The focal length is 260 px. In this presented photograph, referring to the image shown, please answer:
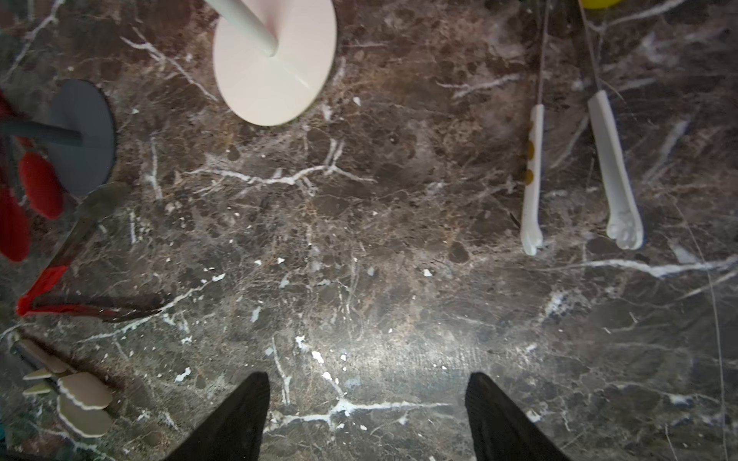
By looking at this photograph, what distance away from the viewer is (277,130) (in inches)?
10.33

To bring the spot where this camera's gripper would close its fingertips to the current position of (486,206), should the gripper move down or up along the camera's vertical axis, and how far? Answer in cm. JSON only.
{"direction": "up", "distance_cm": 7.4}

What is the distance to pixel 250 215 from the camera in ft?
0.913

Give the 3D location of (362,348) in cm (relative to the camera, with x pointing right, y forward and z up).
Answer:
(-0.3, 24.9, -10.0)

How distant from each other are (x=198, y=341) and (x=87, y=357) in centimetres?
22.3

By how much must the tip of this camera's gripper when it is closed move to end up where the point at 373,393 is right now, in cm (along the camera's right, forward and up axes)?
(0.8, 15.3, -9.0)

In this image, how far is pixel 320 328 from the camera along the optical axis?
0.262 metres

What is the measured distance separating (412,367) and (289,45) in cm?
30.5

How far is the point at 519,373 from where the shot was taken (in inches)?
8.27

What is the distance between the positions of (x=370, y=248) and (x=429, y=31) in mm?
178

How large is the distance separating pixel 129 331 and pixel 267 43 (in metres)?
0.380

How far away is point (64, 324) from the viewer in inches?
15.31

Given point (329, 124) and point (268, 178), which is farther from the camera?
point (268, 178)

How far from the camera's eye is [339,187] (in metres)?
0.246

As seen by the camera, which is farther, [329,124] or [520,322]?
[329,124]

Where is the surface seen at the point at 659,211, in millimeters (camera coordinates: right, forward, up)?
(203, 178, 17)

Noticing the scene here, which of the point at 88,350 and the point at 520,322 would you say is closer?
the point at 520,322

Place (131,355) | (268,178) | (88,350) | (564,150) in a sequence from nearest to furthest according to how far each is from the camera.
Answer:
(564,150) < (268,178) < (131,355) < (88,350)

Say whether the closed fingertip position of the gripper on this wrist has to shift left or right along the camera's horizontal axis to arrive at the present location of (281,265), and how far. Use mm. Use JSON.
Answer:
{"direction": "left", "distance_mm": 89}

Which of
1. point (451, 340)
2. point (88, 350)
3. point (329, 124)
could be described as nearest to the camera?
point (451, 340)

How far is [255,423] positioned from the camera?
84 millimetres

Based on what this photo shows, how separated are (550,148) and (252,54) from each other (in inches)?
11.16

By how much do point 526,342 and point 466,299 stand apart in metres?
0.054

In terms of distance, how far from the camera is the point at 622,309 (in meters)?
0.187

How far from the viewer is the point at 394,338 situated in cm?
24.0

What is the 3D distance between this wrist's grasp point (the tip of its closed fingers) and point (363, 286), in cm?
15.1

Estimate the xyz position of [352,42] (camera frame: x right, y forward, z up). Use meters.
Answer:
(-0.011, 0.234, 0.165)
